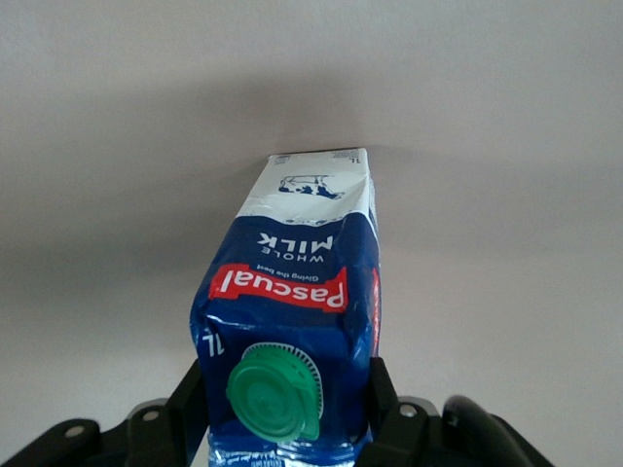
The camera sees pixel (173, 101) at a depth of 27 centimetres.
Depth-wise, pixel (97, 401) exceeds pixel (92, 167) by 13 centimetres.
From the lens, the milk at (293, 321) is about 12 centimetres away.
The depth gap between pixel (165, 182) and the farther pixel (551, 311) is 5 centimetres.
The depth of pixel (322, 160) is 26 centimetres.
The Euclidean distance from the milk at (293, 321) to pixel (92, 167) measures 26 centimetres.
